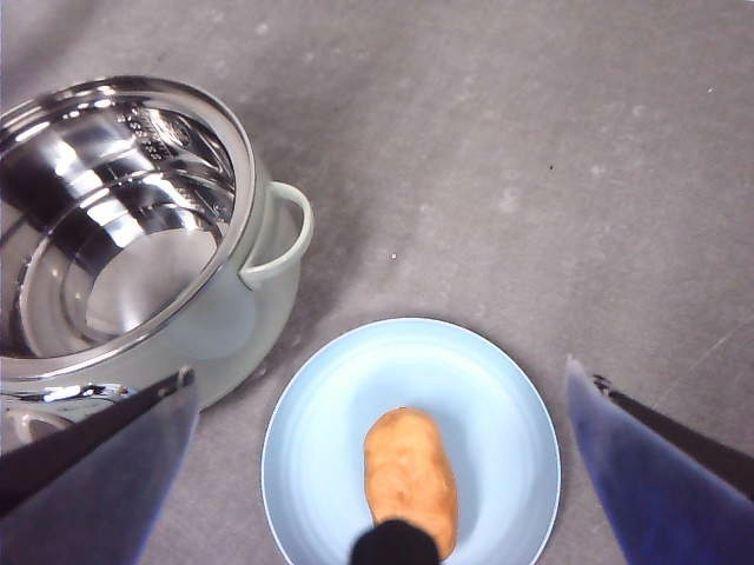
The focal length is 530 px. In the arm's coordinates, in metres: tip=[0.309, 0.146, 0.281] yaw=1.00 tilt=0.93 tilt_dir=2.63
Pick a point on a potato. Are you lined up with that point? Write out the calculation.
Potato: at (409, 477)
Spot straight below the gripper: (407, 517)
Error right in the image ≈ 0.002 m
Error up in the image ≈ 0.021 m
Image right, in the arm's axes = (cos(yaw), sin(yaw)) = (cos(1.00), sin(1.00)) = (0.540, 0.841)
Image up, in the arm's axes = (-sin(yaw), cos(yaw)) = (-0.841, 0.540)
Move = error right * image right + error up * image up = 0.002 * (0.540, 0.841) + 0.021 * (-0.841, 0.540) = (-0.017, 0.013) m
New position = tip + move = (0.309, 0.146) + (-0.017, 0.013) = (0.292, 0.159) m
Distance to move = sqrt((-0.017)^2 + 0.013^2) = 0.021 m
Lined up (within 0.02 m)? 0.021 >= 0.02, so no
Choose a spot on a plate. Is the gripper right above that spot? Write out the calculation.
Plate: at (495, 401)
Spot straight below the gripper: (407, 517)
Error right in the image ≈ 0.064 m
Error up in the image ≈ 0.083 m
Image right, in the arm's axes = (cos(yaw), sin(yaw)) = (cos(1.00), sin(1.00)) = (0.540, 0.841)
Image up, in the arm's axes = (-sin(yaw), cos(yaw)) = (-0.841, 0.540)
Move = error right * image right + error up * image up = 0.064 * (0.540, 0.841) + 0.083 * (-0.841, 0.540) = (-0.035, 0.099) m
New position = tip + move = (0.309, 0.146) + (-0.035, 0.099) = (0.274, 0.245) m
Distance to move = sqrt((-0.035)^2 + 0.099^2) = 0.105 m
Lined up (within 0.02 m)? 0.105 >= 0.02, so no
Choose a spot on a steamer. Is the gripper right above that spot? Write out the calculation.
Steamer: at (119, 225)
Spot straight below the gripper: (407, 517)
Error right in the image ≈ -0.245 m
Error up in the image ≈ 0.234 m
Image right, in the arm's axes = (cos(yaw), sin(yaw)) = (cos(1.00), sin(1.00)) = (0.540, 0.841)
Image up, in the arm's axes = (-sin(yaw), cos(yaw)) = (-0.841, 0.540)
Move = error right * image right + error up * image up = -0.245 * (0.540, 0.841) + 0.234 * (-0.841, 0.540) = (-0.329, -0.080) m
New position = tip + move = (0.309, 0.146) + (-0.329, -0.080) = (-0.020, 0.066) m
Distance to move = sqrt((-0.329)^2 + (-0.080)^2) = 0.339 m
Lined up (within 0.02 m)? 0.339 >= 0.02, so no
